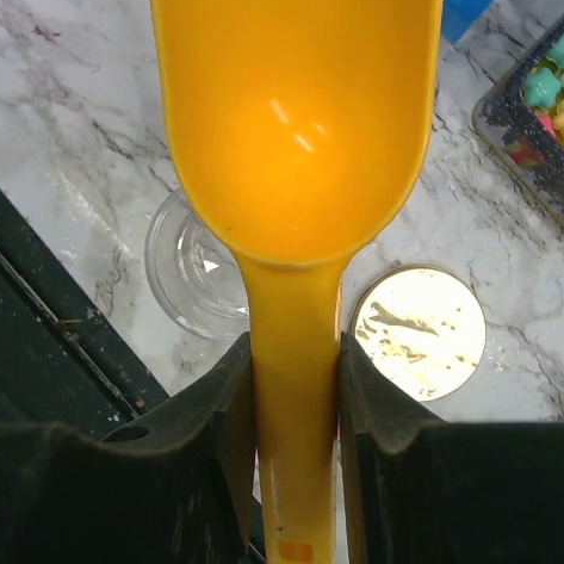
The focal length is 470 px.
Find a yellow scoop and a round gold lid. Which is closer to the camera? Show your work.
Yellow scoop: at (299, 93), depth ≈ 11.3 cm
Round gold lid: at (419, 326), depth ≈ 28.3 cm
Comparison: 11.3 < 28.3
Answer: yellow scoop
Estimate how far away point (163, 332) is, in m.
0.282
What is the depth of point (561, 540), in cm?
2.9
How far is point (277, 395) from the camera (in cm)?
11.5
